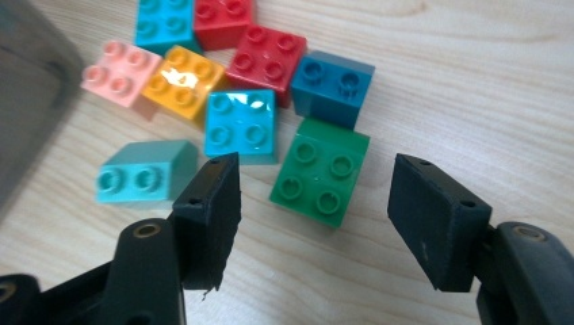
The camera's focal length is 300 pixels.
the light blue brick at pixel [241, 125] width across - 33 millimetres
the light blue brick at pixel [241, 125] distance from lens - 135 millimetres
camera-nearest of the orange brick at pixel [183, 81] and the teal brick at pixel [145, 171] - the teal brick
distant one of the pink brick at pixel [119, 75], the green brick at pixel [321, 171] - the pink brick
